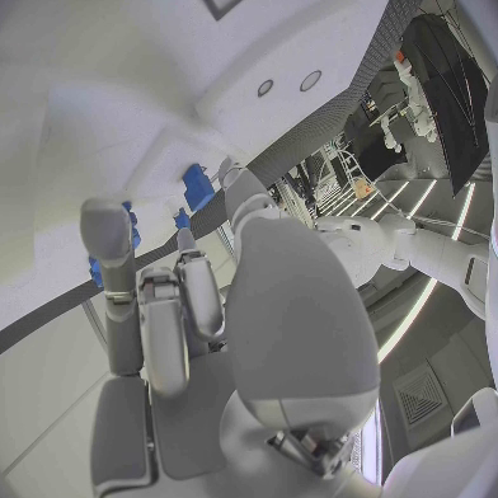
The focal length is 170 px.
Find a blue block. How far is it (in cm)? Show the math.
Position in the image: (200, 191)
Edges: (186, 192), (209, 180)
Size in the image = √((209 - 186)² + (192 - 180)²) = 26 px
Actual size ≈ 2.0 cm
Depth = focal length · actual size / size in the image = 170 · 2.0 / 26 = 13.1 cm
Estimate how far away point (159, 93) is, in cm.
6.1
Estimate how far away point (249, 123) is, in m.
0.130
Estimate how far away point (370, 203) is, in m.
3.672
